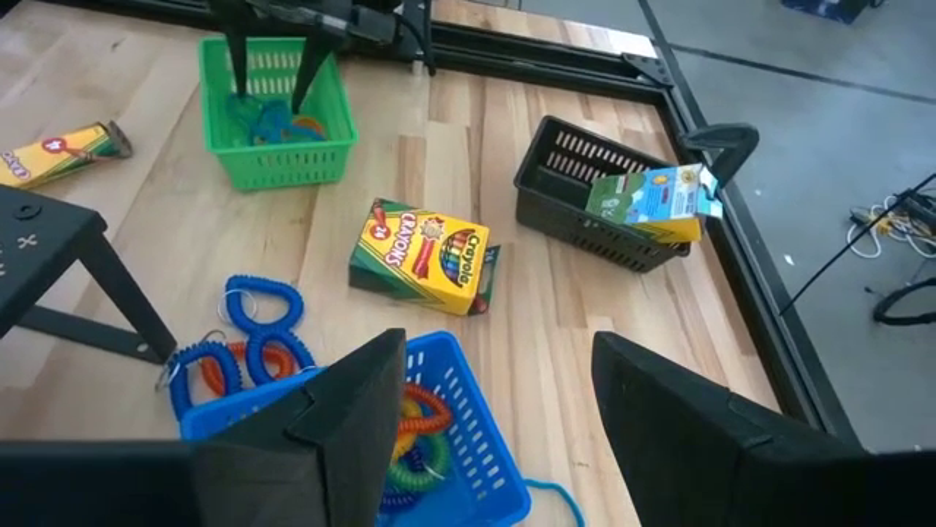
Input: Would shifting the gripper slightly leftward, as seen by the camera, bring it nearer to the blue coil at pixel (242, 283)?
Output: yes
Input: To push the blue coil aside, should the gripper travel along the right or left part of the frame?
Output: left
